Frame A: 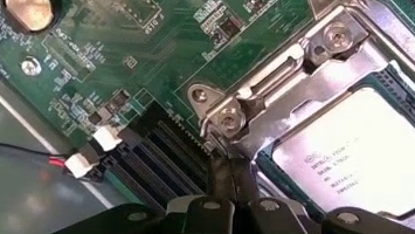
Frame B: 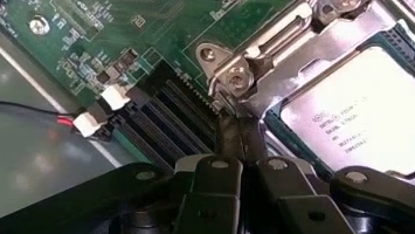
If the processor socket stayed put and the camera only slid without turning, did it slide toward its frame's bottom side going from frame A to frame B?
yes
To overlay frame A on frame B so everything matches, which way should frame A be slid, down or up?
up
